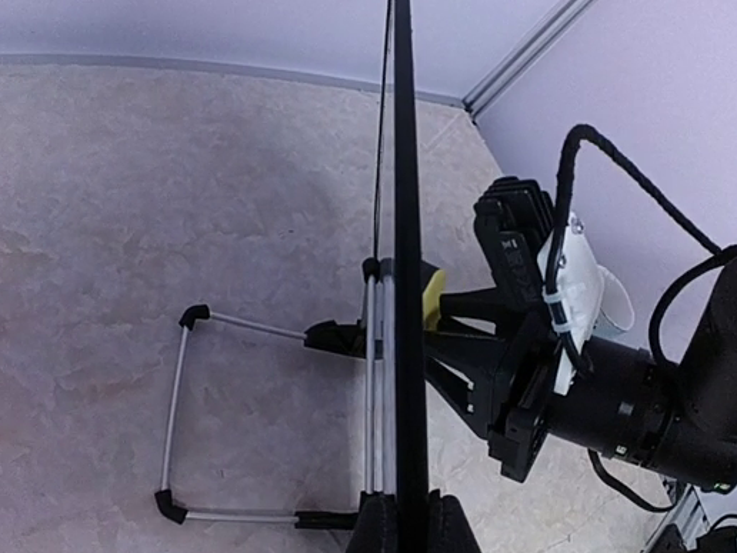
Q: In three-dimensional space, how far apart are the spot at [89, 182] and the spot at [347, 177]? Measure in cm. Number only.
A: 27.7
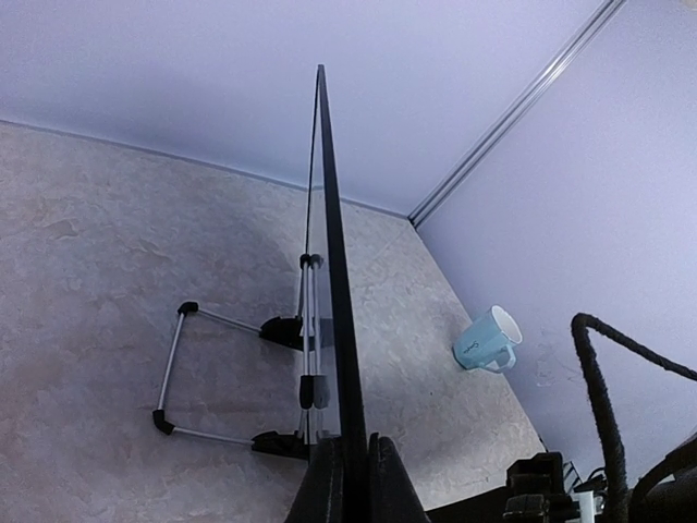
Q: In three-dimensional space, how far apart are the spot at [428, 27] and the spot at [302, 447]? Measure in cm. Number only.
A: 68.6
